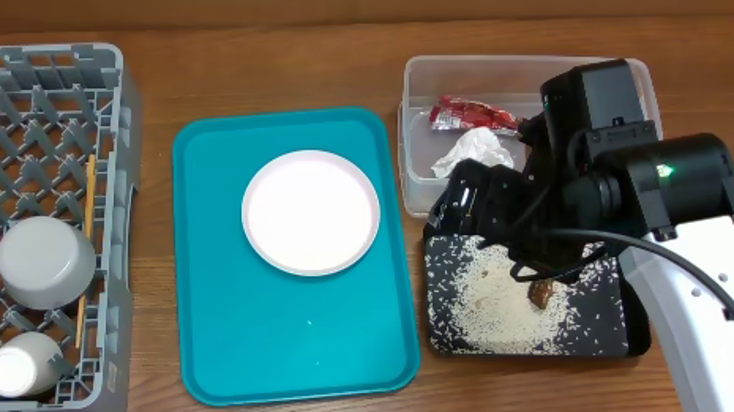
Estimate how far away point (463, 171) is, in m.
0.629
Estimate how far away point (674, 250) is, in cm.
42.8
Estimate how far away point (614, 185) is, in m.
0.452
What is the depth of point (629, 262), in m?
0.464
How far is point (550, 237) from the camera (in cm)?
57.3
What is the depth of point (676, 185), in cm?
44.0
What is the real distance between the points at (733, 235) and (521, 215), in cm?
18.0
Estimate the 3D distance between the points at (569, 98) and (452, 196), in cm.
13.1
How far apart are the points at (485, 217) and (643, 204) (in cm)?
17.7
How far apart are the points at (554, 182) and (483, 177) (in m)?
0.071
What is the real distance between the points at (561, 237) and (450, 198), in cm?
10.2
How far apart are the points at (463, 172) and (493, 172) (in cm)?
2.6
